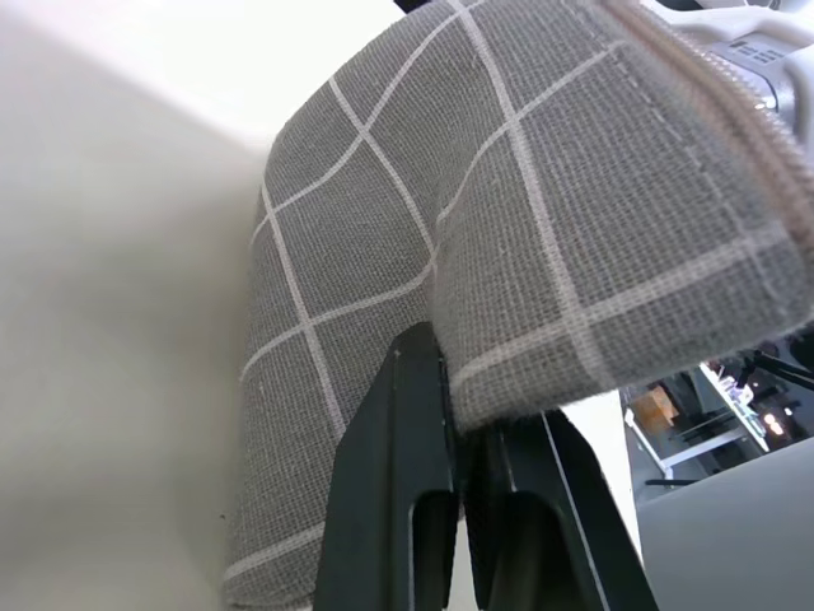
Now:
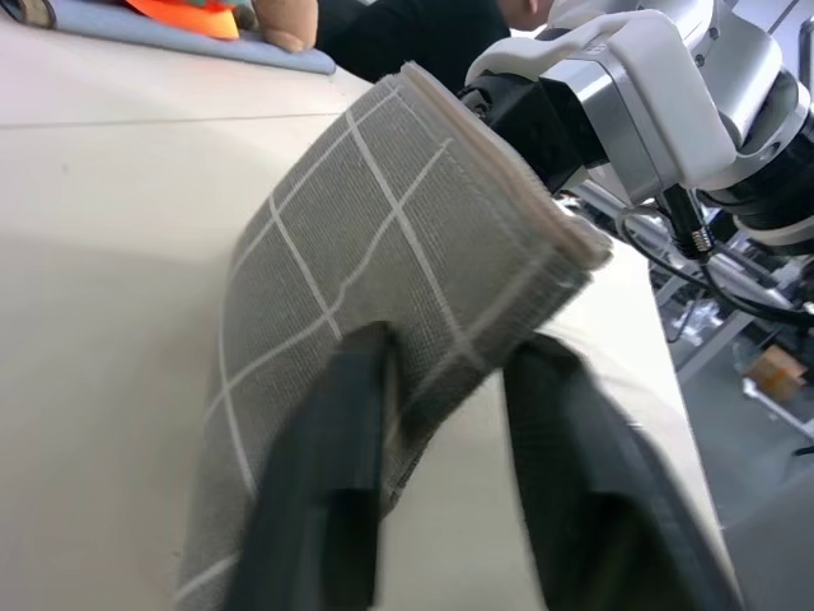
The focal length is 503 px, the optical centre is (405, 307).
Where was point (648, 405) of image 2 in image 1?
hidden
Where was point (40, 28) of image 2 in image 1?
out of view
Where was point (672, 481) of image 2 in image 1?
on the gripper
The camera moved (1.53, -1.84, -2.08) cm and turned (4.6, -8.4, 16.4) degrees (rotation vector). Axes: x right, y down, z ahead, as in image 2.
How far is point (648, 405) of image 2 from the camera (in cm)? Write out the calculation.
Match in image 1: hidden, so can't triangulate
Estimated depth ≈ 32.2 cm
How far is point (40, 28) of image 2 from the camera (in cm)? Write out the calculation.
Match in image 1: out of view, so can't triangulate
Estimated depth ≈ 33.1 cm
